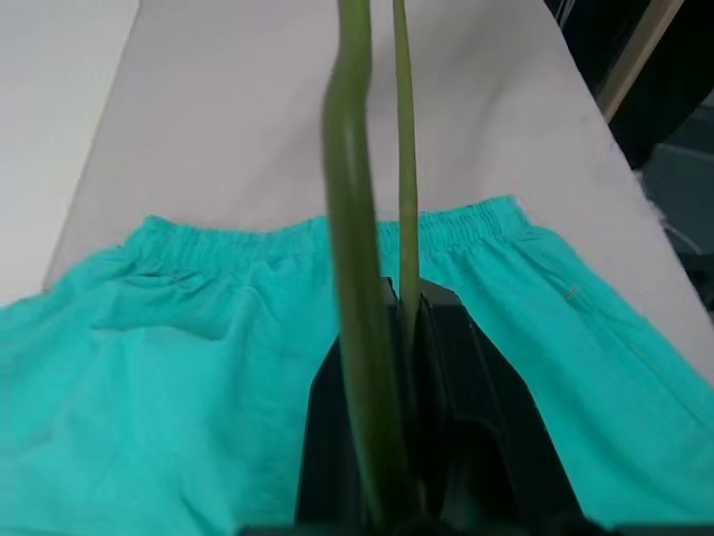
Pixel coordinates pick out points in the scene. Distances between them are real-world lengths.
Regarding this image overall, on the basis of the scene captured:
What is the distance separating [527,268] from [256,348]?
0.483 feet

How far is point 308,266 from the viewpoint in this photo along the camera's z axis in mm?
232

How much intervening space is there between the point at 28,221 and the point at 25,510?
18.4 cm

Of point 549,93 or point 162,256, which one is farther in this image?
point 549,93

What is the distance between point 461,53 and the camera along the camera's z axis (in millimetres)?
374

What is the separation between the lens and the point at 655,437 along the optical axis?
0.194 metres

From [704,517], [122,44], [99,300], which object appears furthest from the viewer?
[122,44]

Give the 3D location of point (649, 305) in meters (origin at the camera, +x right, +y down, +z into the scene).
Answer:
(0.168, 0.021, 0.249)

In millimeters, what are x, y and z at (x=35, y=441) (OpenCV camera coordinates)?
(-150, 81, 203)

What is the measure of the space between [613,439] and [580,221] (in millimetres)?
140

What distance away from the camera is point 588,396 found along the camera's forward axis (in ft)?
0.664

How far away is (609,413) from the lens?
0.199m

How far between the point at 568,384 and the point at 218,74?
1.135 ft

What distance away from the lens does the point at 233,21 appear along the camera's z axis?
407 millimetres

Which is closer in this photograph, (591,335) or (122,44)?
(591,335)

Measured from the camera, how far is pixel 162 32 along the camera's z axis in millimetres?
399

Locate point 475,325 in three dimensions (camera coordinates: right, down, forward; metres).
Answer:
(0.020, 0.010, 0.075)

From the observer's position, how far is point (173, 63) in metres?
0.375

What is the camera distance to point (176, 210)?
291 millimetres

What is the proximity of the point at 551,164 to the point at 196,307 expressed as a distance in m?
0.250

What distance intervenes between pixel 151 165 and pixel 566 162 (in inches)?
11.56

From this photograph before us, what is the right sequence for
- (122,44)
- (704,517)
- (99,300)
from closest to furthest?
(704,517), (99,300), (122,44)

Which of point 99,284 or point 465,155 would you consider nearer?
point 99,284
